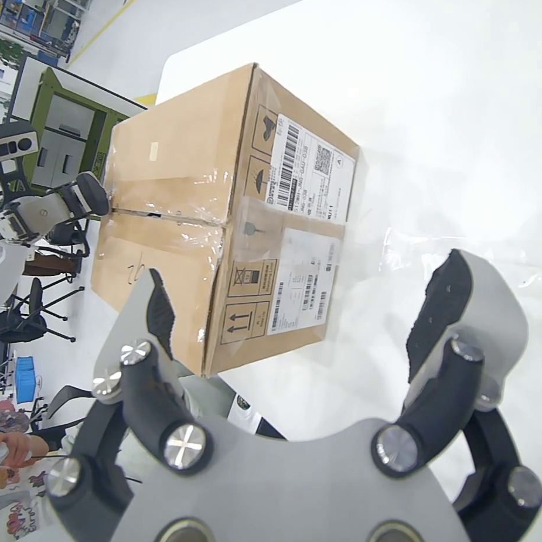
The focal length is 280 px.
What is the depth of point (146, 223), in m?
0.293
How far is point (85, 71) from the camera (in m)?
3.919
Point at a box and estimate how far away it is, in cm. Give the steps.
Pixel: (227, 185)
Edges: (194, 372), (249, 66)
Size in pixels = sqrt((249 - 194)^2 + (372 - 66)^2) = 311 px
Actual size: about 23.0 cm
Depth = focal length * actual size / size in pixels = 280 * 23.0 / 311 = 20.7 cm
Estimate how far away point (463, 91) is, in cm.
25.4
